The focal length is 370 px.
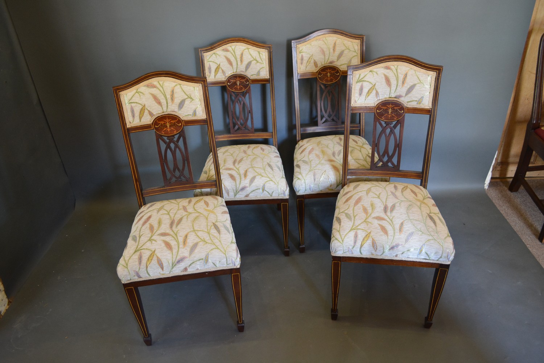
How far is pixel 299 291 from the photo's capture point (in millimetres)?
1810

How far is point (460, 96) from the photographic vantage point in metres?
2.21

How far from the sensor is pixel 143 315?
1535 millimetres

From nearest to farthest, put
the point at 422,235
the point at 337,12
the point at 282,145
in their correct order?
the point at 422,235, the point at 337,12, the point at 282,145

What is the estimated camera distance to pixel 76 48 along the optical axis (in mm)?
2051

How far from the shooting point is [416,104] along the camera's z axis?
1627 mm

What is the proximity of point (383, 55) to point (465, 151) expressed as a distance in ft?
2.73

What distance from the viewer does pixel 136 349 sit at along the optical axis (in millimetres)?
1582

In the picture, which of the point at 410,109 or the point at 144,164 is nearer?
the point at 410,109

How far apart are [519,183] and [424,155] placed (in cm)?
113

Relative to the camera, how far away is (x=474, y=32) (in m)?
2.04

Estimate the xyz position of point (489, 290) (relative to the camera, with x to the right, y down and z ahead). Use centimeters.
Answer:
(102, 52, 176)

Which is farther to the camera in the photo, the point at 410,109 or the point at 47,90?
the point at 47,90

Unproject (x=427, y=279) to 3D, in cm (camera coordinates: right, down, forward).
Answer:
(77, 48, 185)

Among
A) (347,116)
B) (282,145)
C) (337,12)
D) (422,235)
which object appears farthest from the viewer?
(282,145)

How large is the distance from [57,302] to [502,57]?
105 inches

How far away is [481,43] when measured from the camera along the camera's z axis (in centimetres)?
207

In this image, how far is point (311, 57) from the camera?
203 cm

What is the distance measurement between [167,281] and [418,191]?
3.71 feet

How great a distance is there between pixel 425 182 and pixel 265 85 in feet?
3.43

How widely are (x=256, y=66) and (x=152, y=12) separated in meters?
0.61

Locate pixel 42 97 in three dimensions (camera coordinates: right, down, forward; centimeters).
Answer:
(-133, -48, 217)

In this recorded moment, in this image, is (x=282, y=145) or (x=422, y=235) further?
(x=282, y=145)
